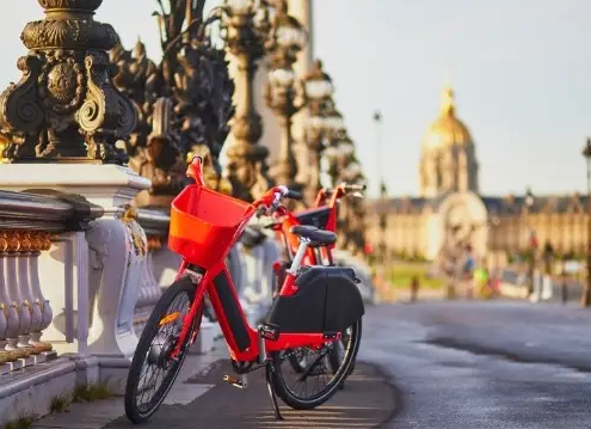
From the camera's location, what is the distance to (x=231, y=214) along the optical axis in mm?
8520

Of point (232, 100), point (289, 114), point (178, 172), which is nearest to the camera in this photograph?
point (178, 172)

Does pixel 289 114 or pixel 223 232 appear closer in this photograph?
pixel 223 232

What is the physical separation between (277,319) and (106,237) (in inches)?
55.1

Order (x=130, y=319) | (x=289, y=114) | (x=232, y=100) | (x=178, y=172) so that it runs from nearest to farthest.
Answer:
(x=130, y=319) → (x=178, y=172) → (x=232, y=100) → (x=289, y=114)

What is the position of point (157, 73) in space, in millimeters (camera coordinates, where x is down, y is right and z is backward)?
(-1638, -1610, -18983)

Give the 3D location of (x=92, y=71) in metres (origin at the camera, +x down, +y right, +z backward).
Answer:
(-0.89, -1.26, -10.14)

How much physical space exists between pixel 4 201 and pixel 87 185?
1.99 meters

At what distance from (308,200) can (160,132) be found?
23.6 meters

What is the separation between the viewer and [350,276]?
31.9 ft

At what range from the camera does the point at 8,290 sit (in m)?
8.57

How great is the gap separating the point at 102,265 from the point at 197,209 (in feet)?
5.70

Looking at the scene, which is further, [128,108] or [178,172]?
[178,172]

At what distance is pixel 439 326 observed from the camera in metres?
22.1

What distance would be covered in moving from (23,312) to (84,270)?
1.15 metres

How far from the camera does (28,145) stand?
34.0 feet

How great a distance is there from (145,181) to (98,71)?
0.76m

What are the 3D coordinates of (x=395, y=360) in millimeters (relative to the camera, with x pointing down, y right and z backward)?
(1253, 863, -14073)

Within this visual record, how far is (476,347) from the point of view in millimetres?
16036

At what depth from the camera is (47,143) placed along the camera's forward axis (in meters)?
10.4

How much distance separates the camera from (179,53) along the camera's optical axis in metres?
19.7

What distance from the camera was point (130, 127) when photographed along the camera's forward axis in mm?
10528

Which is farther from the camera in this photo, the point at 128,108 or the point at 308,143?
the point at 308,143
